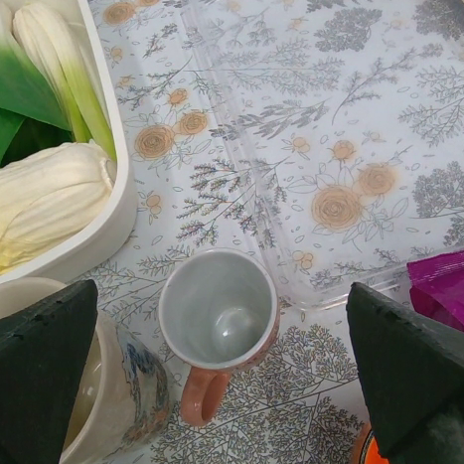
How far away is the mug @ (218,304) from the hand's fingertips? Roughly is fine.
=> 7in
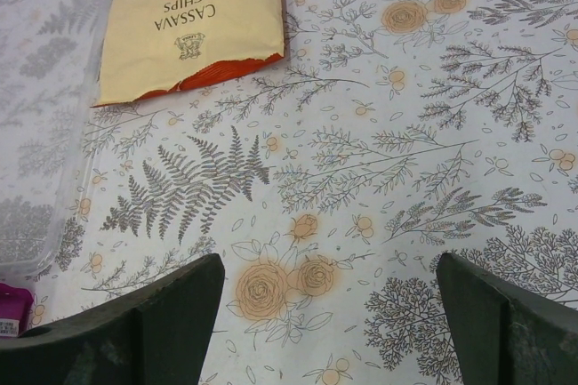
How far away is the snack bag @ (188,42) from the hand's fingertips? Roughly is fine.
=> 13in
